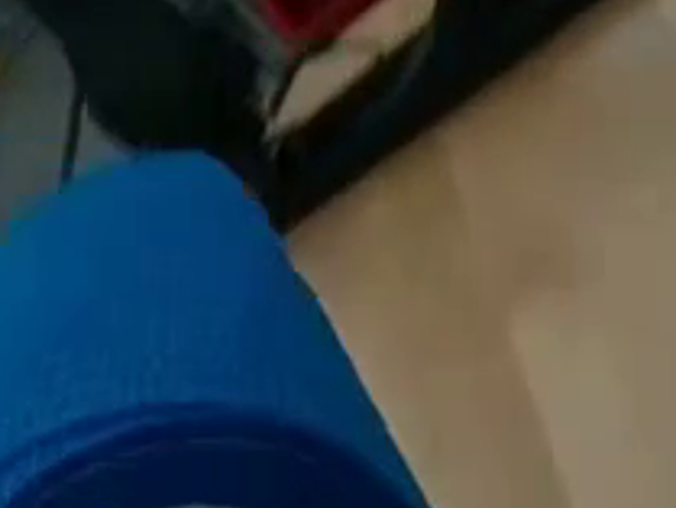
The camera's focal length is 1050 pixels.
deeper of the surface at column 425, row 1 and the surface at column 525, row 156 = The surface at column 425, row 1
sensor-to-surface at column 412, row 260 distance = 0.550 meters
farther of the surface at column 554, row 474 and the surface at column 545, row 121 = The surface at column 545, row 121
